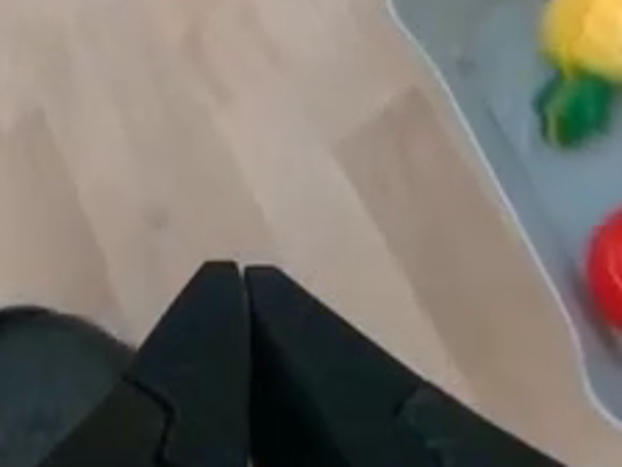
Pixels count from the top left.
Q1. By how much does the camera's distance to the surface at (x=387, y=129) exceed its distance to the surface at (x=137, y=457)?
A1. approx. 35.4 centimeters

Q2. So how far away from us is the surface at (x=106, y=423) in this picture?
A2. approx. 6.8 centimeters

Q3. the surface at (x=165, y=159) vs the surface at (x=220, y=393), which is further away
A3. the surface at (x=165, y=159)

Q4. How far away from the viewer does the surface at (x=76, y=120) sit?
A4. approx. 49.4 centimeters

